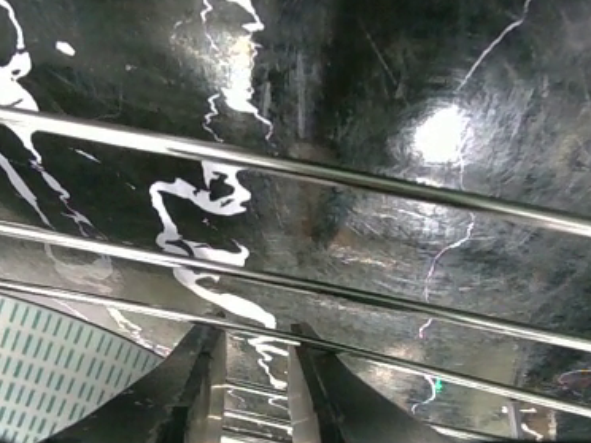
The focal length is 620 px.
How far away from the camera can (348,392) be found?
0.313 feet

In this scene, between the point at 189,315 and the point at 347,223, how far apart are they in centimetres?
8.3

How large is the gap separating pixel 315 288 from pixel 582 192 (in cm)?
6.8

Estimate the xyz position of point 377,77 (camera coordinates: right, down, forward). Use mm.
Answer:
(11, -20, 90)

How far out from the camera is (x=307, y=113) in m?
0.099

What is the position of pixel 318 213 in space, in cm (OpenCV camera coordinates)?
(0.4, -0.1, 12.4)

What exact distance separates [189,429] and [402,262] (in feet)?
0.194

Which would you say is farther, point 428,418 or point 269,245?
point 428,418

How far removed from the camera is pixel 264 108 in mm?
100

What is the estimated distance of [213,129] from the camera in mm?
107

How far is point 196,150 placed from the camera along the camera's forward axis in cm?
11.3

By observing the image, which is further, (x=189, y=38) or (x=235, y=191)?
(x=235, y=191)

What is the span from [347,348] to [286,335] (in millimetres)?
18

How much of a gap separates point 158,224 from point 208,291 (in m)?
0.035

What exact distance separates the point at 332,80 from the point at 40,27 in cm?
4.5

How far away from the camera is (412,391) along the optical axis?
209mm

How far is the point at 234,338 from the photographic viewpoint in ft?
0.650

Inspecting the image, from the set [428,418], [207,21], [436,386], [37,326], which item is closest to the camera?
[207,21]

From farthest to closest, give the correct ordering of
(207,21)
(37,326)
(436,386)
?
(436,386) > (37,326) > (207,21)

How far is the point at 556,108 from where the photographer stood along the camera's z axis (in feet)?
0.291

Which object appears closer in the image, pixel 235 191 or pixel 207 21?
pixel 207 21

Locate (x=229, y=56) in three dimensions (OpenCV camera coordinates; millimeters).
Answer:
(-10, -24, 91)

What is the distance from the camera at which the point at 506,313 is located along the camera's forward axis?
0.146 metres
